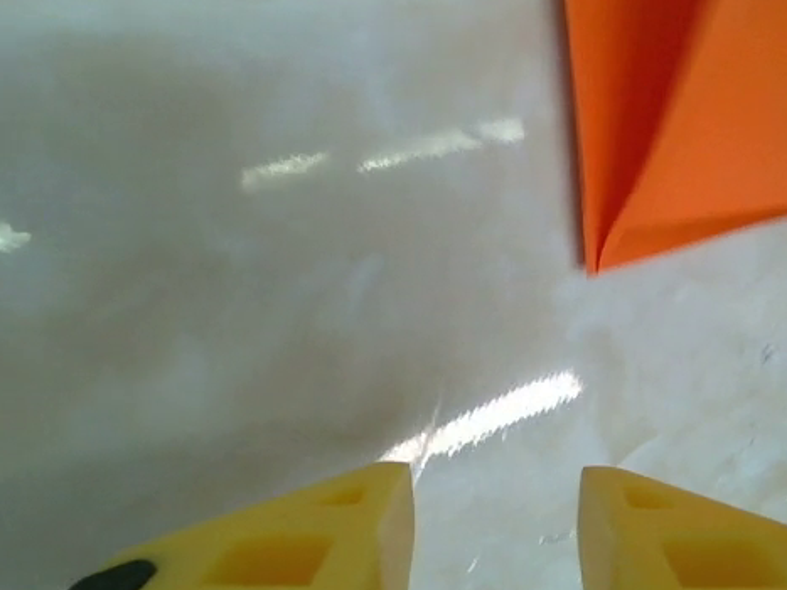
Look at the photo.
Operator: Give the along-axis distance from the fingertip plane to the paper at (703, 46).
A) 8 centimetres
B) 17 centimetres
Robot: A
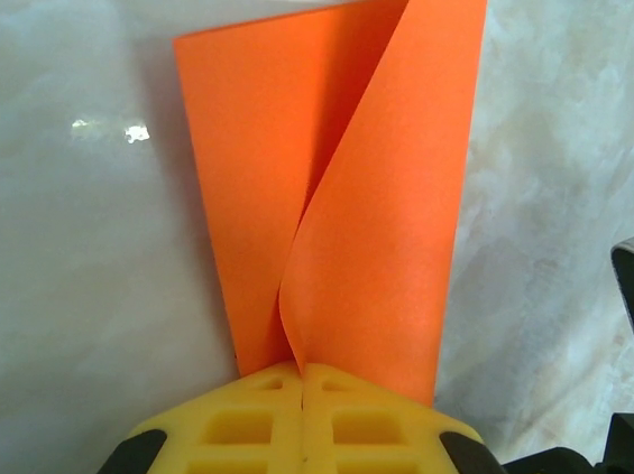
Operator: Give the along-axis distance from the fingertip plane to the orange paper plane at (379, 232). (in cm) Roughly is fine.
Robot: 1 centimetre
